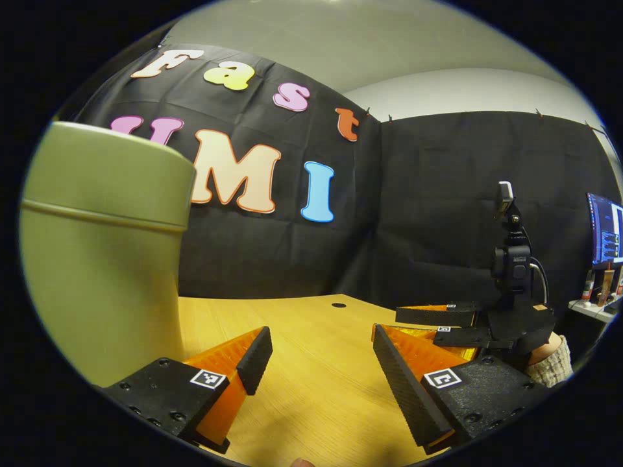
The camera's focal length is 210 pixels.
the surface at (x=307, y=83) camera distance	85 cm
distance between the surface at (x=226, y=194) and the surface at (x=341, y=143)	66 cm
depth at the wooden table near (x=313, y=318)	57 cm
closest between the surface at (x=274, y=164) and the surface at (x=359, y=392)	the surface at (x=359, y=392)
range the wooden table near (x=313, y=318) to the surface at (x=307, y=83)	124 cm
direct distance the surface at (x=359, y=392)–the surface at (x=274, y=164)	80 cm
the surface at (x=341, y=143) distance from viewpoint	96 cm
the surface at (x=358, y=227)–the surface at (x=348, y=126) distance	65 cm
